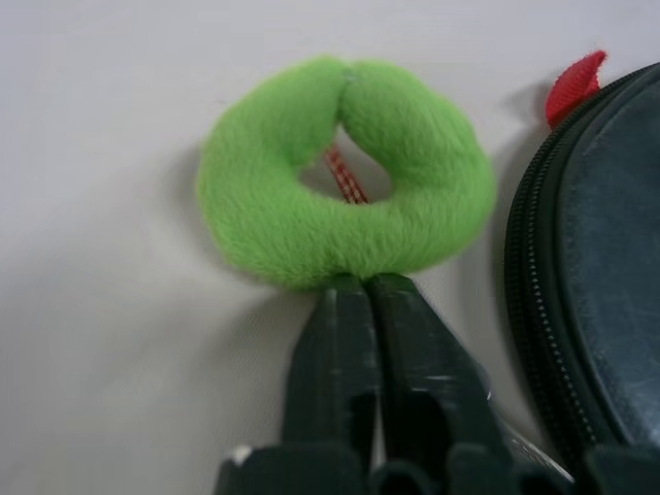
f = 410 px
Question: Is the green plush charm more than 0.029 m in width? Reply YES or NO.
Answer: YES.

Question: Between the green plush charm at <294, 236> and the red fabric at <575, 85>, what's the distance?
Answer: 0.122 m.

